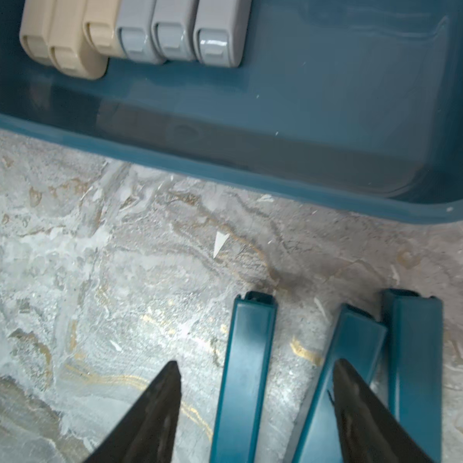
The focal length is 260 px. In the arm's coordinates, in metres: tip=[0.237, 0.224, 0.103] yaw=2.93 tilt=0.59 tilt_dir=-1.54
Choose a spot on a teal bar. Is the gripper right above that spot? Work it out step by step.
Teal bar: pixel (253, 314)
Going straight down, the gripper lands at: (277, 330)
Gap right in the picture ≈ -0.015 m
Gap up in the picture ≈ 0.009 m
Picture right, in the arm's axes = (cos(yaw), sin(yaw)) = (cos(2.93), sin(2.93)) = (-0.978, 0.210)
Picture up, in the arm's axes = (-sin(yaw), cos(yaw)) = (-0.210, -0.978)
Move = gap right * picture right + gap up * picture up = -0.015 * (-0.978, 0.210) + 0.009 * (-0.210, -0.978) = (0.013, -0.012) m
Target = tip + move = (0.237, 0.224) + (0.013, -0.012) = (0.250, 0.212) m
Distance to move = sqrt(0.013^2 + (-0.012)^2) = 0.018 m
Lined up (within 0.02 m)? 0.018 < 0.02, so yes
